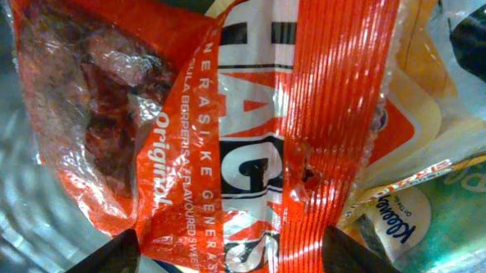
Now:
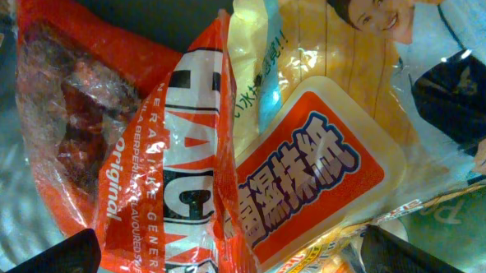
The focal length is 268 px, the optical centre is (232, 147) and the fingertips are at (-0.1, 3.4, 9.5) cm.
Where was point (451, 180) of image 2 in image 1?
out of view
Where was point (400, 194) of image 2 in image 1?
[432, 152]
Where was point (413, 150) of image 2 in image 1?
[449, 102]
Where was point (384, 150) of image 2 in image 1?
[415, 105]
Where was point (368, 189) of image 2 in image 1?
[394, 148]
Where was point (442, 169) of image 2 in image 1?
[481, 124]
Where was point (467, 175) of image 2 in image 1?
out of view
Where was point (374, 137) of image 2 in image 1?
[405, 93]
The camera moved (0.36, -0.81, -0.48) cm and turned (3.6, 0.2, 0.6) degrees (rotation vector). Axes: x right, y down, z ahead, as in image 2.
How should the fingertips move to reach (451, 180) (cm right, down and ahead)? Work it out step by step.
Match in image 1: out of view, so can't triangulate
Depth by eye ~ 7.9 cm
Right of the camera = (x - centre x) * depth / focal length = (451 - 232) * 7.9 / 268 = 6.5 cm
Down from the camera = (y - centre y) * depth / focal length = (180 - 147) * 7.9 / 268 = 1.0 cm
Offset = (right, down, depth) - fingertips = (6.5, 1.0, 7.9) - (-0.1, 3.4, 9.5) = (6.6, -2.4, -1.6) cm
Between the fingers? no
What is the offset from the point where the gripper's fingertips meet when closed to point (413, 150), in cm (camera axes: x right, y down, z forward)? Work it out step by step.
Match in image 1: (449, 102)
Lens distortion: small
Corrected for the turn = (449, 102) rotated by (-3.6, -0.2, -0.6) degrees = (445, 117)
Shift in y = 117 - 150 = -33 px
Pixels from centre = 117 - 147 = -30 px
Depth = (focal length * move down - pixels from centre * move ahead) / shift = (268 * (-0.81) - (-30) * (-0.48)) / (-33) = (-217.08 - 14.4) / (-33) = -231.48 / (-33) = 7.0 cm
Right of the camera = (x - centre x) * depth / focal length = (413 - 232) * 7.0 / 268 = 4.7 cm
Down from the camera = (y - centre y) * depth / focal length = (150 - 147) * 7.0 / 268 = 0.1 cm
Offset = (right, down, depth) - fingertips = (4.7, 0.1, 7.0) - (-0.1, 3.4, 9.5) = (4.8, -3.3, -2.5) cm
Between the fingers? no
